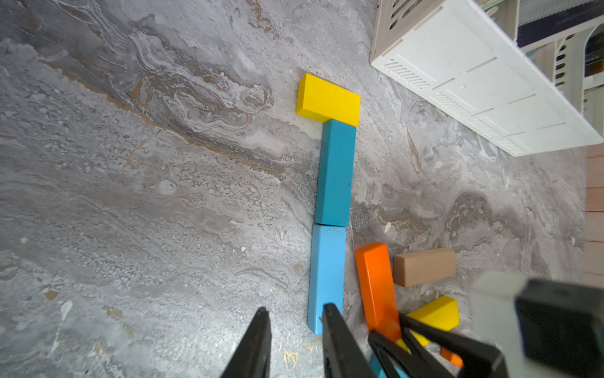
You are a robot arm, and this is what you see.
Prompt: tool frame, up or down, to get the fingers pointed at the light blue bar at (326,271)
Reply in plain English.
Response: To aim directly at the light blue bar at (326,271), the end effector must shift, in its own frame, down.

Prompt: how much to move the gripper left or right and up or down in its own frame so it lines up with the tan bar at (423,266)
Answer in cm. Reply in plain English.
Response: The sideways and vertical offset from the gripper's axis to the tan bar at (423,266) is 14.1 cm to the right and 8.5 cm down.

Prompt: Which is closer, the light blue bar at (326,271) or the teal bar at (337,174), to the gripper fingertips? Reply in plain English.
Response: My pick is the light blue bar.

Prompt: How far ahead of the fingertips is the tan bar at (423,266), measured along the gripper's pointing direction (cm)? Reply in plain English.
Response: Approx. 11.2 cm.

